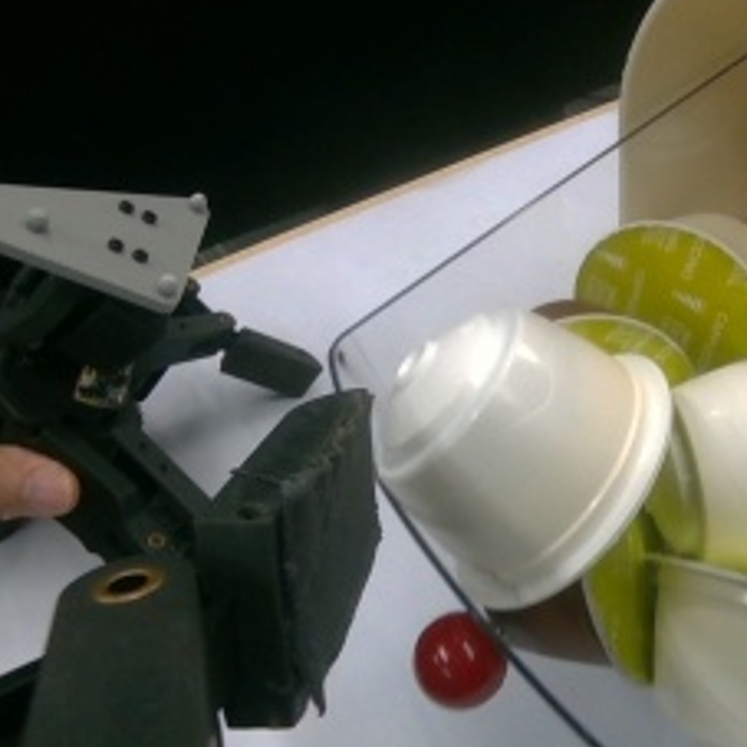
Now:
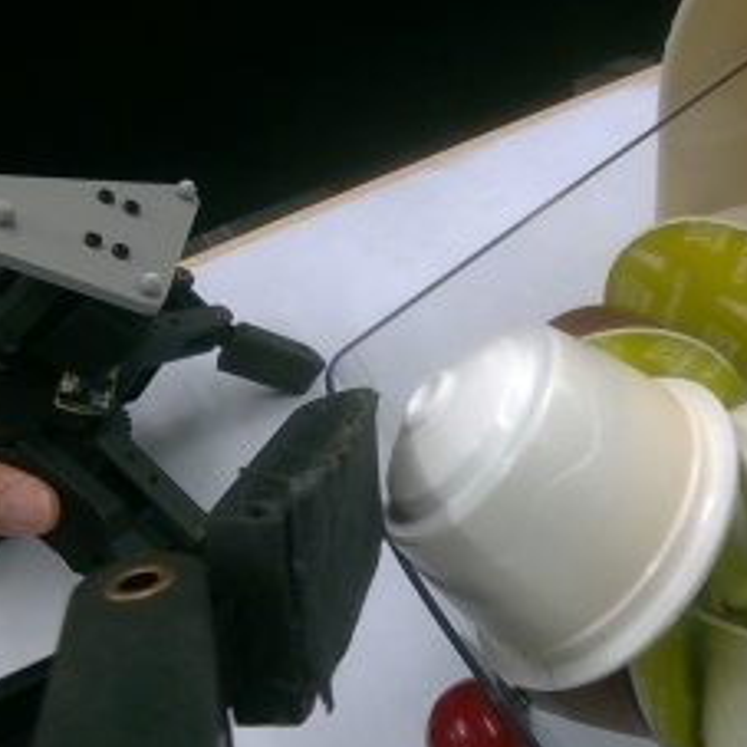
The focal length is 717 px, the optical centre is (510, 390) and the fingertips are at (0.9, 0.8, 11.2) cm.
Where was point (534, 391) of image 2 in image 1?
[500, 355]
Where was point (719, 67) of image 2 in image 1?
[674, 91]
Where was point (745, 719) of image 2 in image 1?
[685, 640]
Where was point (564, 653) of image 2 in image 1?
[527, 573]
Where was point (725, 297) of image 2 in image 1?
[677, 292]
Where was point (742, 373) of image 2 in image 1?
[691, 357]
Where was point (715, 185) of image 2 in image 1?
[673, 196]
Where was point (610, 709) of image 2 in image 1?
[572, 636]
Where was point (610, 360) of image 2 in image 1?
[570, 335]
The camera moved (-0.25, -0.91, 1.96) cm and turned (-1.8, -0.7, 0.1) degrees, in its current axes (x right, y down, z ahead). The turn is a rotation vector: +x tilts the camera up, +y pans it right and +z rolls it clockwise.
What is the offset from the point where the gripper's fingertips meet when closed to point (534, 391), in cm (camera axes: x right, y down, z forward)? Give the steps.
In image 1: (500, 355)
Lens distortion: small
With the camera's turn undone = (500, 355) rotated by (1.8, 0.7, -0.1) degrees = (509, 332)
Shift in y = 332 - 391 = -59 px
Pixels from centre = 332 - 390 = -58 px
Depth = (focal length * move down - pixels from centre * move ahead) / shift = (717 * (-0.91) - (-58) * 1.96) / (-59) = (-652.47 - (-113.68)) / (-59) = -538.79 / (-59) = 9.1 cm
Right of the camera = (x - centre x) * depth / focal length = (534 - 510) * 9.1 / 717 = 0.3 cm
Down from the camera = (y - centre y) * depth / focal length = (391 - 390) * 9.1 / 717 = 0.0 cm
From the fingertips = (right, down, depth) - fingertips = (0.3, 0.0, 9.1) - (0.9, 0.8, 11.2) = (-0.6, -0.8, -2.1) cm
Between the fingers? maybe
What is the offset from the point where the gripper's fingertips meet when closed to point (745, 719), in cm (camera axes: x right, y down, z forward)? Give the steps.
In image 1: (685, 640)
Lens distortion: small
With the camera's turn undone = (685, 640) rotated by (1.8, 0.7, -0.1) degrees = (693, 615)
Shift in y = 615 - 719 = -104 px
Pixels from centre = 615 - 390 = 225 px
Depth = (focal length * move down - pixels from centre * move ahead) / shift = (717 * (-0.91) - 225 * 1.96) / (-104) = (-652.47 - 441) / (-104) = -1093.47 / (-104) = 10.5 cm
Right of the camera = (x - centre x) * depth / focal length = (745 - 510) * 10.5 / 717 = 3.4 cm
Down from the camera = (y - centre y) * depth / focal length = (719 - 390) * 10.5 / 717 = 4.8 cm
From the fingertips = (right, down, depth) - fingertips = (3.4, 4.8, 10.5) - (0.9, 0.8, 11.2) = (2.5, 4.0, -0.7) cm
Between the fingers? no
